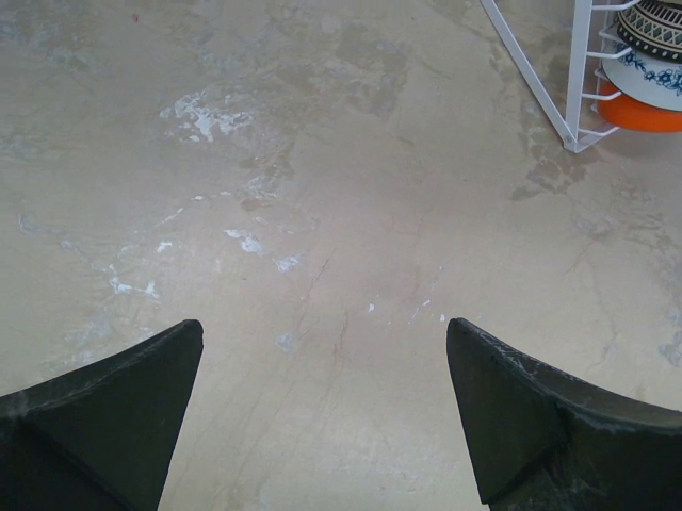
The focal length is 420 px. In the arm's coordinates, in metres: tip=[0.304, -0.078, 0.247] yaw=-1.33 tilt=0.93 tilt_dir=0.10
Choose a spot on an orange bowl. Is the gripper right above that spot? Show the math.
Orange bowl: at (629, 114)
Where the gripper would land: (287, 307)
Offset right in the picture ≈ 0.304 m
Offset up in the picture ≈ 0.174 m
Picture right, in the arm's axes = (cos(yaw), sin(yaw)) = (cos(-1.33), sin(-1.33)) = (0.238, -0.971)
Picture up, in the arm's axes = (-sin(yaw), cos(yaw)) = (0.971, 0.238)
Move = offset right × picture right + offset up × picture up = 0.304 × (0.238, -0.971) + 0.174 × (0.971, 0.238) = (0.241, -0.254) m
New position = tip + move = (0.304, -0.078) + (0.241, -0.254) = (0.545, -0.332) m
Distance to move = √(0.241² + (-0.254)²) = 0.350 m
Lined up (within 0.02 m)? 0.350 ≥ 0.02, so no
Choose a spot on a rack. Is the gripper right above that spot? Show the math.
Rack: at (577, 137)
Where the gripper would land: (287, 307)
Offset right in the picture ≈ 0.282 m
Offset up in the picture ≈ 0.166 m
Picture right, in the arm's axes = (cos(yaw), sin(yaw)) = (cos(-1.33), sin(-1.33)) = (0.238, -0.971)
Picture up, in the arm's axes = (-sin(yaw), cos(yaw)) = (0.971, 0.238)
Move = offset right × picture right + offset up × picture up = 0.282 × (0.238, -0.971) + 0.166 × (0.971, 0.238) = (0.228, -0.234) m
New position = tip + move = (0.304, -0.078) + (0.228, -0.234) = (0.532, -0.312) m
Distance to move = √(0.228² + (-0.234)²) = 0.327 m
Lined up (within 0.02 m)? 0.327 ≥ 0.02, so no
